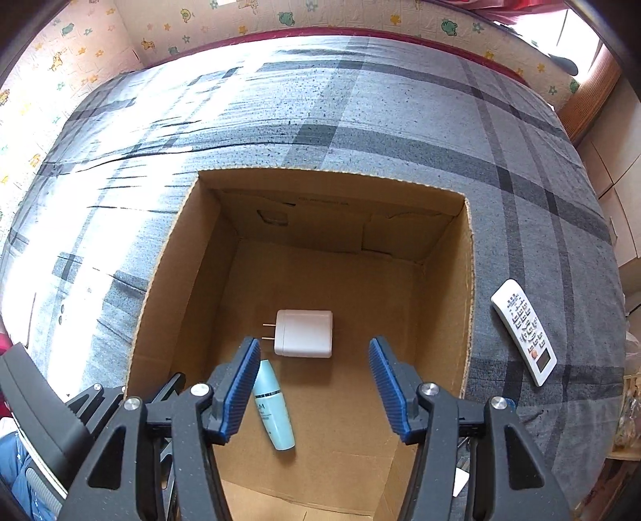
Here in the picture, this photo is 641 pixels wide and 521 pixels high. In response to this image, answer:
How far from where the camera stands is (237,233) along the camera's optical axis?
267 millimetres

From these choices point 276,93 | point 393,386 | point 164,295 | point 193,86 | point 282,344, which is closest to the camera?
point 393,386

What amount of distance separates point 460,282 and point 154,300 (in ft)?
0.704

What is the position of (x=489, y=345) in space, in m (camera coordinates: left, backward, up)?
(-0.188, -0.212, -0.073)

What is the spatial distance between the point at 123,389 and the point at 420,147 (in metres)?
0.454

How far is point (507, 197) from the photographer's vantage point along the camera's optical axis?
271mm

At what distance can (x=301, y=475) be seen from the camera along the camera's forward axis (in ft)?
0.616

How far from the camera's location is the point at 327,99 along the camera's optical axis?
36.3 cm

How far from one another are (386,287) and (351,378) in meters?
0.097

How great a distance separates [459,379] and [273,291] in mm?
193

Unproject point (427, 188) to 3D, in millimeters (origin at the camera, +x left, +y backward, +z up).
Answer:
(-76, -149, 61)

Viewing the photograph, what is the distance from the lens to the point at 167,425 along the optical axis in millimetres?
62

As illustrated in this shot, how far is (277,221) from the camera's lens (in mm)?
232

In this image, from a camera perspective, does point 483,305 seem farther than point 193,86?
No

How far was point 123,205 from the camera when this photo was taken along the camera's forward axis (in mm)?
331

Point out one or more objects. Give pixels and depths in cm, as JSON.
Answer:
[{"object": "white charger", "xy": [307, 334], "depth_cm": 20.9}]

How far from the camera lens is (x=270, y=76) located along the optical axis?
1.372 ft

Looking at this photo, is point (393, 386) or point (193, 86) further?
point (193, 86)
